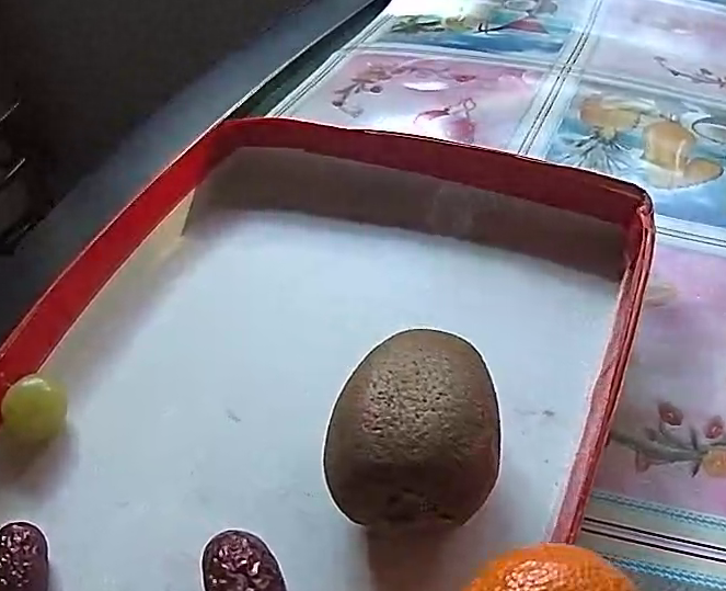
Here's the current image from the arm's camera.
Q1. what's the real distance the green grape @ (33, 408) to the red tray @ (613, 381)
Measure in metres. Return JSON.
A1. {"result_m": 0.192}

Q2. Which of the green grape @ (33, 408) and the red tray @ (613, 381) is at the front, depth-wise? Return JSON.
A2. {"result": "red tray"}

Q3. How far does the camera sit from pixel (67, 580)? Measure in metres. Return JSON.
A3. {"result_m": 0.185}

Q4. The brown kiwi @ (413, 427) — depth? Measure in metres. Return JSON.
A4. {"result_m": 0.161}

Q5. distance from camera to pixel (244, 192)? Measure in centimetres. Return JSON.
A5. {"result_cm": 31.2}

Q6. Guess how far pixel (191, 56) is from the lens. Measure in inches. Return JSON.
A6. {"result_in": 61.4}

